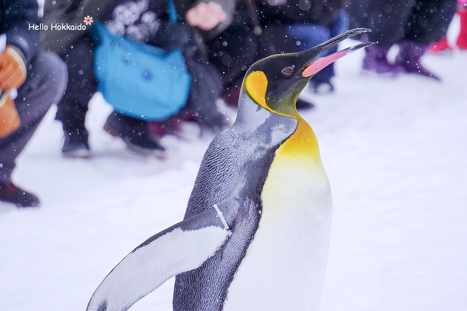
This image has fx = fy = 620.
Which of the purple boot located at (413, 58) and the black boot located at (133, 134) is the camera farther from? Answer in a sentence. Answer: As for the purple boot located at (413, 58) and the black boot located at (133, 134), the farther away is the purple boot.
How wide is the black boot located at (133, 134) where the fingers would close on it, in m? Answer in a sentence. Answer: A grasp on the black boot located at (133, 134) requires a jaw opening of about 0.093 m.
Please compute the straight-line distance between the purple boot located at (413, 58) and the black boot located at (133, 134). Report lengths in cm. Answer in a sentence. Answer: The distance of the purple boot located at (413, 58) from the black boot located at (133, 134) is about 144.1 cm.
